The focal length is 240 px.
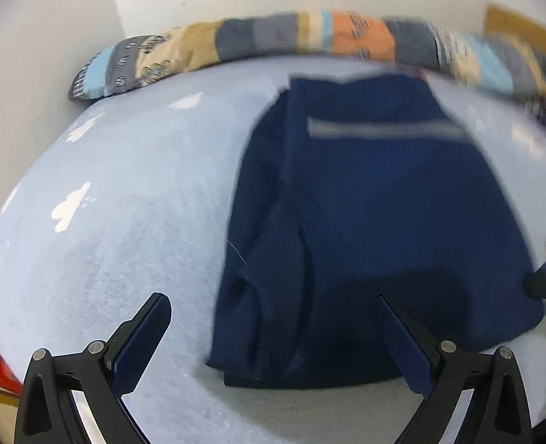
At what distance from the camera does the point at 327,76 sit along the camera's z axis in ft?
1.35

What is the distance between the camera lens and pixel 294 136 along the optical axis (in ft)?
0.67

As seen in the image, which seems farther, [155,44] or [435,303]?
[155,44]

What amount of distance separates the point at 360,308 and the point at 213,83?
51.9 centimetres

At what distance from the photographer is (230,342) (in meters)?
0.11

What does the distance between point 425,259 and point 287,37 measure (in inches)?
24.10

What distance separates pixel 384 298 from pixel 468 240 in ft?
0.32

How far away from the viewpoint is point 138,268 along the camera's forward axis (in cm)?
18.9

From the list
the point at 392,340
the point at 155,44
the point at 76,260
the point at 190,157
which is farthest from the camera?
the point at 155,44

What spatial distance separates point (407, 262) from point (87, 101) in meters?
1.06

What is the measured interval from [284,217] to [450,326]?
137 mm

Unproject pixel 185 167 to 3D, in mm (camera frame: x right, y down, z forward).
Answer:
(-104, -65, 266)

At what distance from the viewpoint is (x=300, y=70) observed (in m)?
0.45

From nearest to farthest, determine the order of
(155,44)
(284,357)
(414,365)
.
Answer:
(414,365) → (284,357) → (155,44)

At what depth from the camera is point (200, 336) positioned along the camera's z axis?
0.15 metres

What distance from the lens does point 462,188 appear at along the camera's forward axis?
151 mm

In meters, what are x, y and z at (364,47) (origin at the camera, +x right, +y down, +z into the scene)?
(0.236, -0.455, 0.465)

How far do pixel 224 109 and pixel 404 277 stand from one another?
34.8 centimetres

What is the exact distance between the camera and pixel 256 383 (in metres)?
0.13

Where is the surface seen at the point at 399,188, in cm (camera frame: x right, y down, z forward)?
(9.9, -2.6, 16.9)

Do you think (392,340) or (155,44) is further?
(155,44)

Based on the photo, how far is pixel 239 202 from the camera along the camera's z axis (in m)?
0.18

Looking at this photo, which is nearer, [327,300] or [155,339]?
[155,339]
